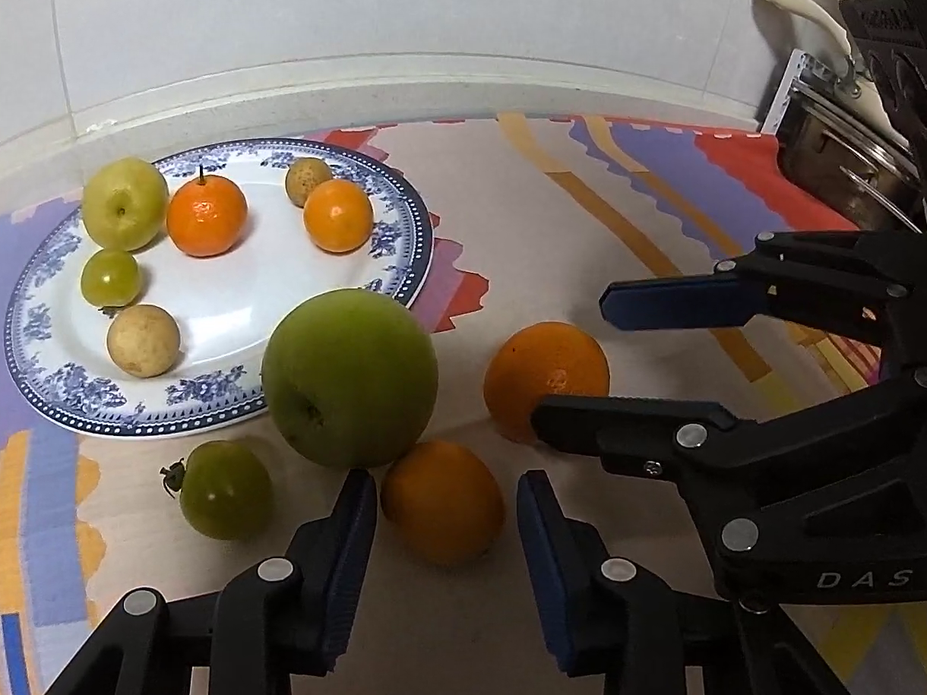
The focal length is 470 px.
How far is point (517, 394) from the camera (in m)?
0.139
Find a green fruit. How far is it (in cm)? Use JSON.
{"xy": [348, 364], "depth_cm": 10.9}
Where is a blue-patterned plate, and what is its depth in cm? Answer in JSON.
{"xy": [226, 302], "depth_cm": 18.3}
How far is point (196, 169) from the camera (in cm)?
24.4
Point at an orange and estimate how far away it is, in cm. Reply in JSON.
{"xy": [551, 357], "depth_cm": 13.7}
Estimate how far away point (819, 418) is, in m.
0.073
